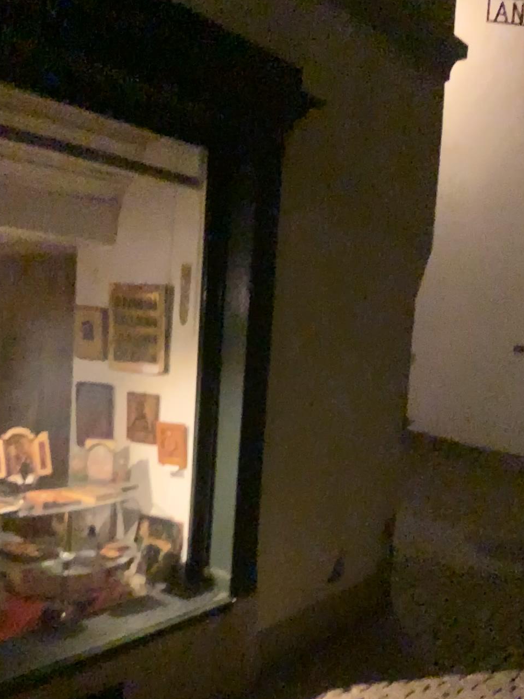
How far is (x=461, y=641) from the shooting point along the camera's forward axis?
416cm

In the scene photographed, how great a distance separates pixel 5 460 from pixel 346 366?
161 cm

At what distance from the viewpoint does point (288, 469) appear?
3760 millimetres

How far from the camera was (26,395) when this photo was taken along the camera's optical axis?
466 centimetres

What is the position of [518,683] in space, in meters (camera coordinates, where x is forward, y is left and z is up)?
(3.80, -1.14, -1.47)

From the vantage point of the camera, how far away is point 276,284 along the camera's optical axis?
357cm

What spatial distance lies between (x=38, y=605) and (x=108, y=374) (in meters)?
1.01

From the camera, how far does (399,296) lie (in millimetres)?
4397

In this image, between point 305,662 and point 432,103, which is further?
point 432,103

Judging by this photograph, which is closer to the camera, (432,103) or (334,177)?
(334,177)

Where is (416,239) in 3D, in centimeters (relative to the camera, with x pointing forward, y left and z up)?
(444, -78, 55)

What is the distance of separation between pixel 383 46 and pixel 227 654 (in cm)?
280

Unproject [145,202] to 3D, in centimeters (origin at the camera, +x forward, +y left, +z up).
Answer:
(364, 48, 60)

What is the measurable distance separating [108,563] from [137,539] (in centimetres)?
15

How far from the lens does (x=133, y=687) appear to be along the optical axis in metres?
2.98

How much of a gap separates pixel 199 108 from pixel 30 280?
200 cm

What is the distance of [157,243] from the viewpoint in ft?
11.9

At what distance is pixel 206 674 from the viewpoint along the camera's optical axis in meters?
3.33

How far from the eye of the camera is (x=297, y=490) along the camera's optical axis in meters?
3.84

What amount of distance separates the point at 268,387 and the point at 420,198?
1514 mm
